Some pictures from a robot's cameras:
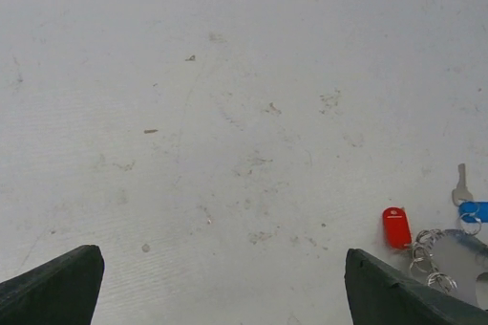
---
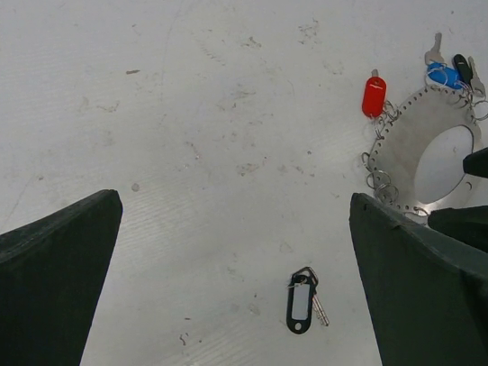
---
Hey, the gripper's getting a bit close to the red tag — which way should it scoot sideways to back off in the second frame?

Left.

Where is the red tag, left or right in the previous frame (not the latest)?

Right.

